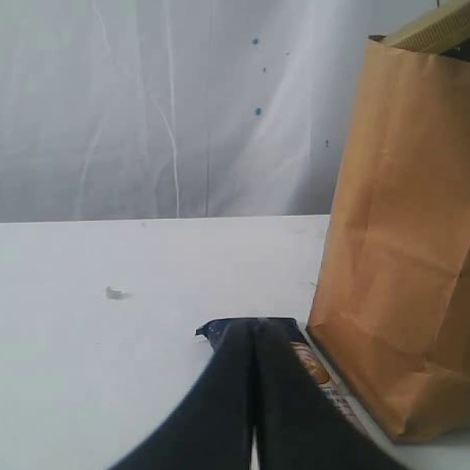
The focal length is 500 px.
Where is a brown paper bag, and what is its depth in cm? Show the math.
Position in the image: (443, 316)
Endpoints: (442, 57), (442, 431)
Size in the image = 431 - 57 = 374 px
True size: about 25.5 cm
Depth = focal length * true size / size in the image = 500 * 25.5 / 374 = 34.1 cm
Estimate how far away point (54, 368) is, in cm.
42.7
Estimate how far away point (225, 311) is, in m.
0.53
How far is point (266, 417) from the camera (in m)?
0.08
